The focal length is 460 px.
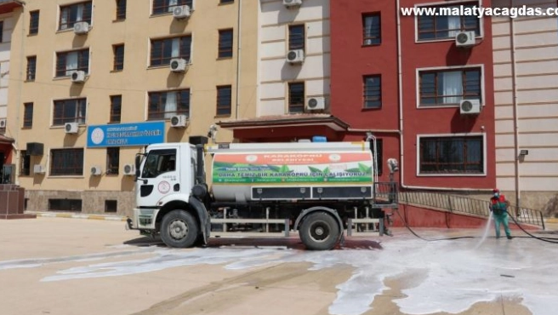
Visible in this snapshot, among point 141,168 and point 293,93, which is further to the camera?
point 293,93

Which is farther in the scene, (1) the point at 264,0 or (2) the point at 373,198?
(1) the point at 264,0

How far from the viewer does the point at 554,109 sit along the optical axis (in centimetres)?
2066

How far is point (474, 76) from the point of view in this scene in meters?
20.9

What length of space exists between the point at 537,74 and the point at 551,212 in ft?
20.3

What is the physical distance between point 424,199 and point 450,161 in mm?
2219

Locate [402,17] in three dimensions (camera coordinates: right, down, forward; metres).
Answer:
(5.83, -6.60, 21.85)

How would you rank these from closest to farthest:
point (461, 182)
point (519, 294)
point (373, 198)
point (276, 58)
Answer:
point (519, 294)
point (373, 198)
point (461, 182)
point (276, 58)

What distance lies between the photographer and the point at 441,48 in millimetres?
21257

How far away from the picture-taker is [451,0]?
69.6 feet

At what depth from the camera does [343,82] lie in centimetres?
2230

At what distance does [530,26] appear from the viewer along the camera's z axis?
69.9 ft

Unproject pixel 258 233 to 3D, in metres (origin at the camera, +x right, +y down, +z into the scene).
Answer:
(-0.58, 2.12, 12.96)

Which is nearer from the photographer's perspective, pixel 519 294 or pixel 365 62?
pixel 519 294

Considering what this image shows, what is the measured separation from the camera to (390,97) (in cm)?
2171

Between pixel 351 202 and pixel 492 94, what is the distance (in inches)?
450

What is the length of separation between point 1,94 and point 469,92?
2871 centimetres

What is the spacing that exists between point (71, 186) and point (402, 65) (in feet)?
66.1

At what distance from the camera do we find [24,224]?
20.7 metres

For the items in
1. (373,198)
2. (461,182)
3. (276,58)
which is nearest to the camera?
(373,198)

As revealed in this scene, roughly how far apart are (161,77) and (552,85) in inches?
777

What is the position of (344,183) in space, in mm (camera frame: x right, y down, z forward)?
(1791, 704, 12631)

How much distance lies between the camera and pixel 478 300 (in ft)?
23.3
